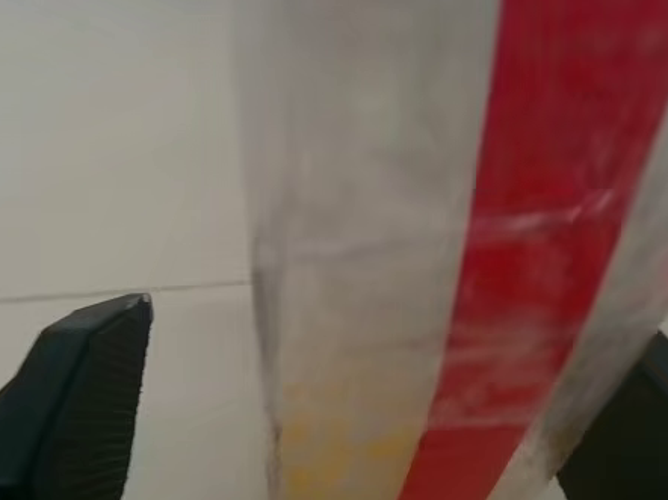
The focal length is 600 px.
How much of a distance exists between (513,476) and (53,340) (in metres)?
0.059

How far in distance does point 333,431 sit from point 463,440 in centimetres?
1.5

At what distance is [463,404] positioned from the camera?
65 mm

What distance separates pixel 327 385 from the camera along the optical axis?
0.212 ft

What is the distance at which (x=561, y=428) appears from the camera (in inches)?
2.82

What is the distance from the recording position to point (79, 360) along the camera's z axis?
0.068 m

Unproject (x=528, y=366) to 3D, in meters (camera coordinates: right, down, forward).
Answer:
(0.020, 0.012, 0.063)

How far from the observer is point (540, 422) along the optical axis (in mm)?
69

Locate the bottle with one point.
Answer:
[404, 277]

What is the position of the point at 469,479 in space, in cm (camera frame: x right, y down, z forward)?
(1.6, 2.8, 7.3)

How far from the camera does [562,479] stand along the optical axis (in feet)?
0.277

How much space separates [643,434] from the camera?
0.070m

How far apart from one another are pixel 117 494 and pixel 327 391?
0.114 ft

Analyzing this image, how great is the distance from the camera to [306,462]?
0.074 m
